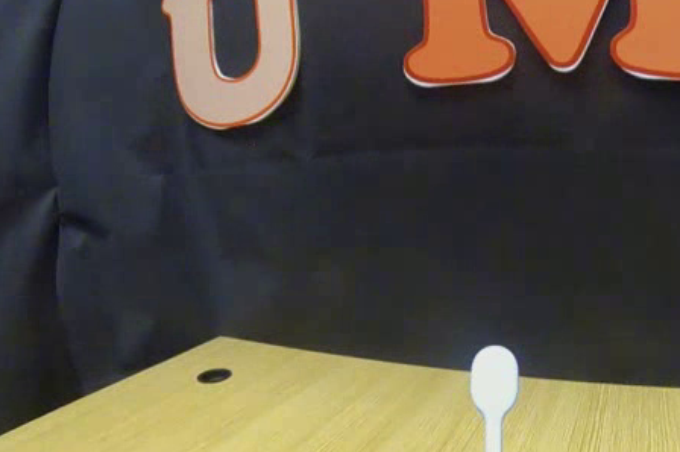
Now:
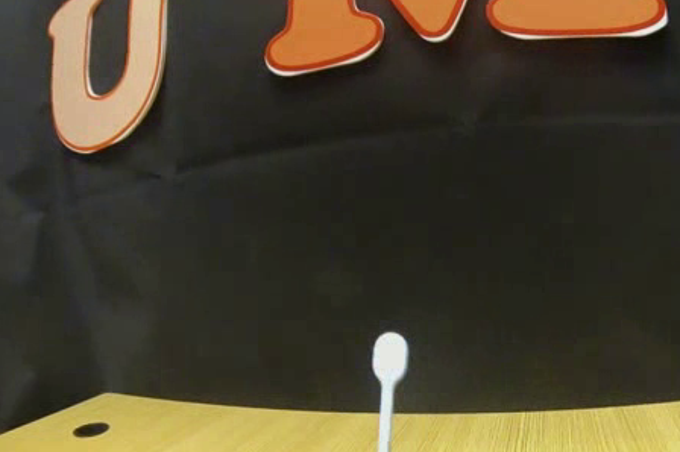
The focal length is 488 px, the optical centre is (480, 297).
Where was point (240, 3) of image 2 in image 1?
[369, 7]
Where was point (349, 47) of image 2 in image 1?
[483, 68]
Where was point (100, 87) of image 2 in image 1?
[230, 70]
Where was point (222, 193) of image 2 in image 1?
[358, 181]
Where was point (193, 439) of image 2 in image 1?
[317, 389]
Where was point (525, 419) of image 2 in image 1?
[605, 392]
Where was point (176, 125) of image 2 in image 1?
[312, 114]
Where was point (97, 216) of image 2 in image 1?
[227, 187]
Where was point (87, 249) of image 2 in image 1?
[215, 215]
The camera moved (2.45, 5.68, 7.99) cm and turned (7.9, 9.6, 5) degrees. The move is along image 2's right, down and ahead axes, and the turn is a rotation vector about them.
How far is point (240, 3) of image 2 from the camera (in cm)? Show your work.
Match in image 1: (369, 7)
Lens distortion: too large to triangulate
Estimated depth ~ 35.0 cm
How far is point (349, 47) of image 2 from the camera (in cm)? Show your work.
Match in image 1: (483, 68)
Lens distortion: too large to triangulate
Estimated depth ~ 36.2 cm
